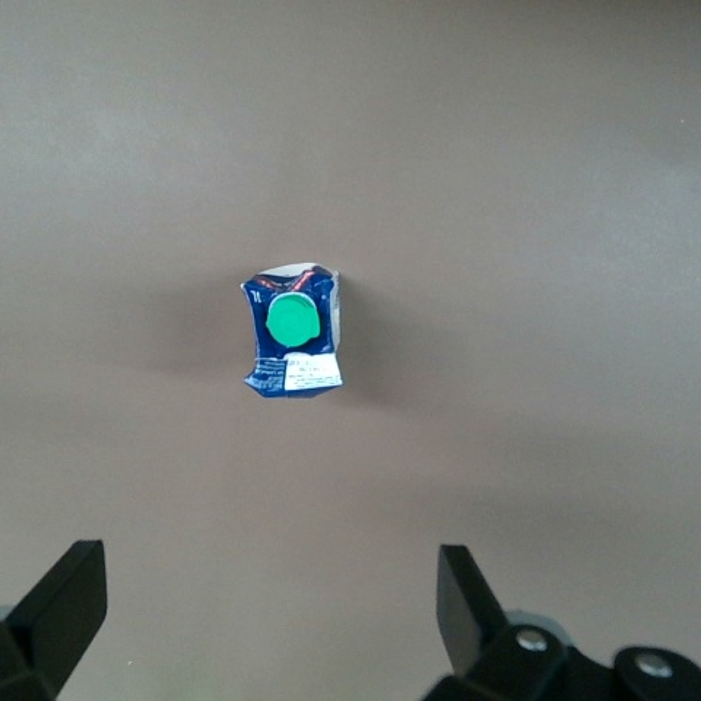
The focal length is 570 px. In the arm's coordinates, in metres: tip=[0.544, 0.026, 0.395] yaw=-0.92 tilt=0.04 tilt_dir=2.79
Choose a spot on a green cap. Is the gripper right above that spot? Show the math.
Green cap: at (292, 322)
Going straight down, the gripper lands at: (306, 400)
Error right in the image ≈ -0.007 m
Error up in the image ≈ 0.052 m
Image right, in the arm's axes = (cos(yaw), sin(yaw)) = (cos(-0.92), sin(-0.92)) = (0.606, -0.796)
Image up, in the arm's axes = (-sin(yaw), cos(yaw)) = (0.796, 0.606)
Move = error right × image right + error up × image up = -0.007 × (0.606, -0.796) + 0.052 × (0.796, 0.606) = (0.037, 0.037) m
New position = tip + move = (0.544, 0.026) + (0.037, 0.037) = (0.581, 0.063) m
Distance to move = √(0.037² + 0.037²) = 0.052 m
Lined up (within 0.02 m)? 0.052 ≥ 0.02, so no
